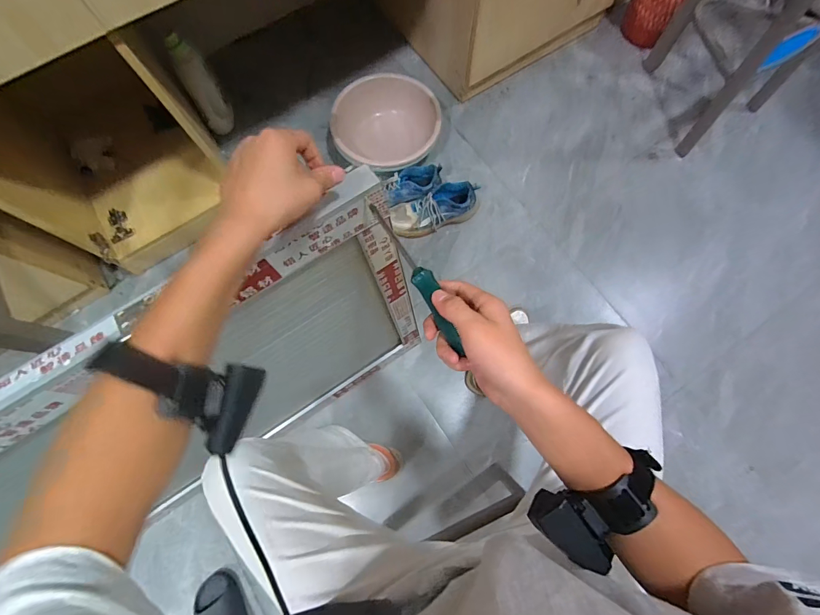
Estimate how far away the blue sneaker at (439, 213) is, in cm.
109.5
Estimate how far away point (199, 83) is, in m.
1.11
